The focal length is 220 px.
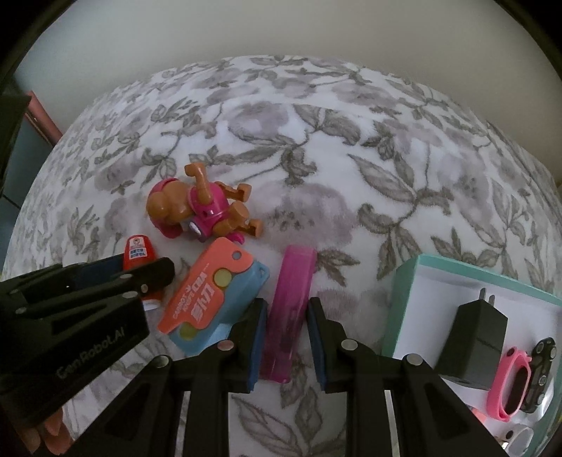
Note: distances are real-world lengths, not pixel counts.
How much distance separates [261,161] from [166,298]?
0.126 metres

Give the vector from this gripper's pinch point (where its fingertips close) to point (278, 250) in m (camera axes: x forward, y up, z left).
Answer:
(0.008, 0.035, 0.005)

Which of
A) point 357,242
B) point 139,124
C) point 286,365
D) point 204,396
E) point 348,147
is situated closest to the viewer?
point 204,396

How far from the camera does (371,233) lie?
5.35 inches

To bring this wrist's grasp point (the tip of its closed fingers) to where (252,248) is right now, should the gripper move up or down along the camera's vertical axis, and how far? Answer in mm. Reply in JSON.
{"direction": "up", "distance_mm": 36}

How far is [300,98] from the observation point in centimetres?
19.2

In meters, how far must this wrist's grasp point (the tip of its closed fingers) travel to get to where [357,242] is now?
0.061

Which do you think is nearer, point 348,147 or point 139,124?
point 348,147

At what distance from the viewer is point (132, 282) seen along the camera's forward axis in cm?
9.2

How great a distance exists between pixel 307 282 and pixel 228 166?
11.3 centimetres

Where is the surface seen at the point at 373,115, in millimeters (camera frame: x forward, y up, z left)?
(176, 134, -90)

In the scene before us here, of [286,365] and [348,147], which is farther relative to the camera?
[348,147]

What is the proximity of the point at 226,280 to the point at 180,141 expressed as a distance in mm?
154

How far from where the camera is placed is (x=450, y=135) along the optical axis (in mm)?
165

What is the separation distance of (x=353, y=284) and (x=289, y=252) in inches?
1.72

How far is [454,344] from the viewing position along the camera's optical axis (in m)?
0.092

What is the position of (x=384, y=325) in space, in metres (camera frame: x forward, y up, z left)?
(0.116, -0.047, -0.061)

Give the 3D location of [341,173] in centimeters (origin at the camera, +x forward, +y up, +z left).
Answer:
(15.2, 5.6, -4.3)

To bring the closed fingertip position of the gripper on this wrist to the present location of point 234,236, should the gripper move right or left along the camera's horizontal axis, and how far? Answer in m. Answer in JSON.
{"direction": "left", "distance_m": 0.032}

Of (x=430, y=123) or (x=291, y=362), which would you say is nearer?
(x=291, y=362)

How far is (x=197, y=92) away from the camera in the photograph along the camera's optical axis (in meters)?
0.222

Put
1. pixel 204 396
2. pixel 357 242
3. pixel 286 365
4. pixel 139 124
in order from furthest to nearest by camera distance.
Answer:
1. pixel 139 124
2. pixel 357 242
3. pixel 286 365
4. pixel 204 396

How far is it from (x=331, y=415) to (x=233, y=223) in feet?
0.429

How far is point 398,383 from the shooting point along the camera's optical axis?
6.0 cm

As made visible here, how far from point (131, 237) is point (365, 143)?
202 millimetres

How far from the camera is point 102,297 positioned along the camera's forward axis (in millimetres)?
64

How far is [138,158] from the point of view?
17.2 cm
